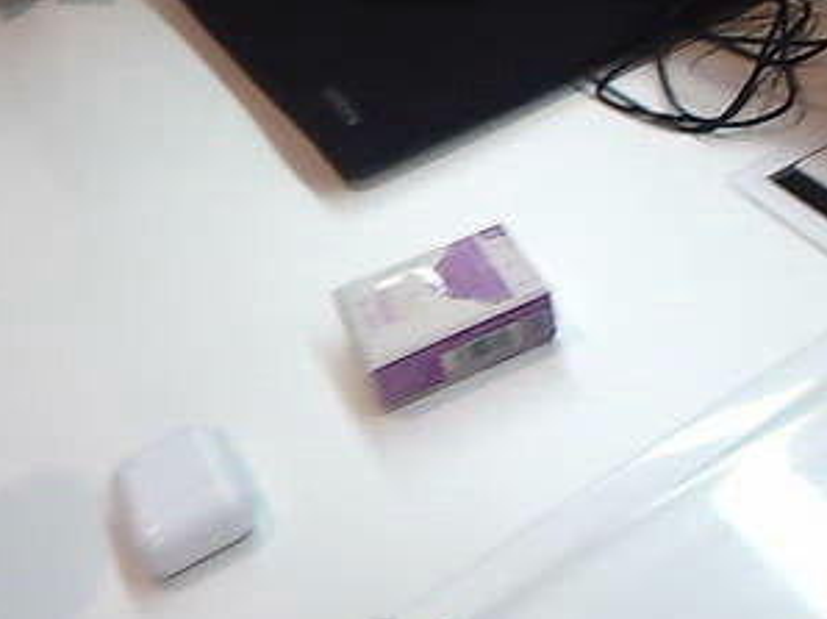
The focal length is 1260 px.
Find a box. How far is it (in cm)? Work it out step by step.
Position in the image: (448, 315)
Edges: (356, 354), (541, 277)
Span in the image = √((541 - 356)² + (354 - 277)²) = 200 px
True span ≈ 7.5 cm
Depth = focal length × true span / span in the image = 1260 × 7.5 / 200 = 47.2 cm
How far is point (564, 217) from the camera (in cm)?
55.6
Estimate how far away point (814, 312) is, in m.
0.478
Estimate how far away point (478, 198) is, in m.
0.580
